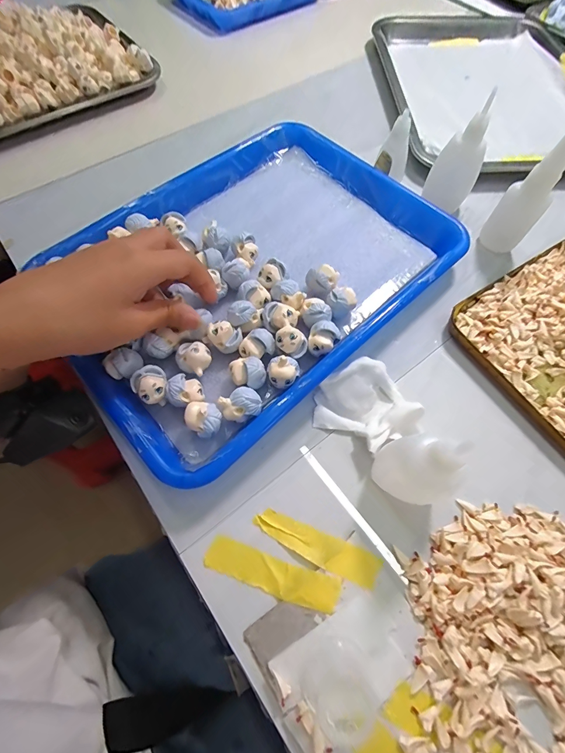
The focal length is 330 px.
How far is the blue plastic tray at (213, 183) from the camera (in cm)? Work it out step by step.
Edge pixels: (120, 402), (450, 218)
Actual size ≈ 33.6 cm
Size in pixels = sqrt((450 - 120)^2 + (402 - 218)^2) = 378 px
Distance = focal length * actual size / size in pixels = 330 * 33.6 / 378 = 29.3 cm
